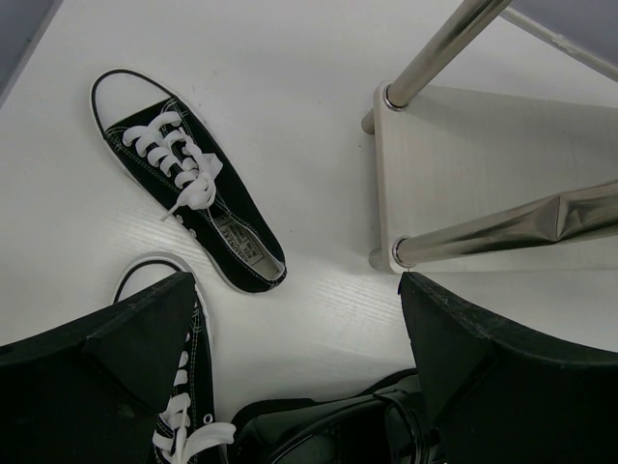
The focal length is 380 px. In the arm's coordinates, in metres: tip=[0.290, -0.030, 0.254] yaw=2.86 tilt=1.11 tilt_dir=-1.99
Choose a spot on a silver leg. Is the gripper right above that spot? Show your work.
Silver leg: at (473, 16)
Going straight down, the gripper lands at: (244, 300)
Offset right in the picture: about 0.134 m
Offset up in the picture: about 0.187 m
Picture right, in the arm's axes = (cos(yaw), sin(yaw)) = (cos(2.86), sin(2.86)) = (-0.961, 0.278)
Picture up, in the arm's axes = (-sin(yaw), cos(yaw)) = (-0.278, -0.961)
Move = offset right * picture right + offset up * picture up = 0.134 * (-0.961, 0.278) + 0.187 * (-0.278, -0.961) = (-0.181, -0.142) m
Target = tip + move = (0.290, -0.030) + (-0.181, -0.142) = (0.109, -0.172) m
Length of the move = sqrt((-0.181)^2 + (-0.142)^2) = 0.230 m
Lined up (within 0.02 m)? 0.230 >= 0.02, so no
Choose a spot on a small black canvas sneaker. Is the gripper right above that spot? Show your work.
Small black canvas sneaker: at (159, 140)
Going straight down, the gripper lands at: (244, 300)
Offset right in the picture: about -0.083 m
Offset up in the picture: about 0.135 m
Picture right, in the arm's axes = (cos(yaw), sin(yaw)) = (cos(2.86), sin(2.86)) = (-0.961, 0.278)
Picture up, in the arm's axes = (-sin(yaw), cos(yaw)) = (-0.278, -0.961)
Move = offset right * picture right + offset up * picture up = -0.083 * (-0.961, 0.278) + 0.135 * (-0.278, -0.961) = (0.042, -0.153) m
Target = tip + move = (0.290, -0.030) + (0.042, -0.153) = (0.332, -0.183) m
Length of the move = sqrt(0.042^2 + (-0.153)^2) = 0.159 m
Lined up (within 0.02 m)? 0.159 >= 0.02, so no
